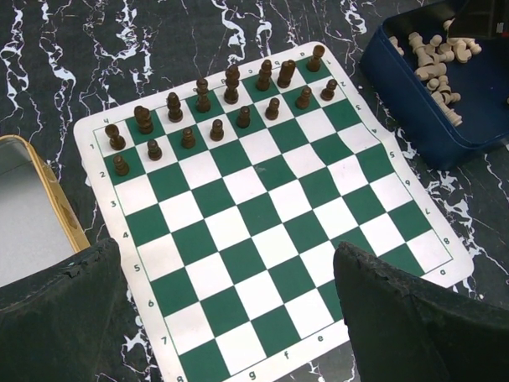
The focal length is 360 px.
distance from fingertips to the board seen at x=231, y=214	9 inches
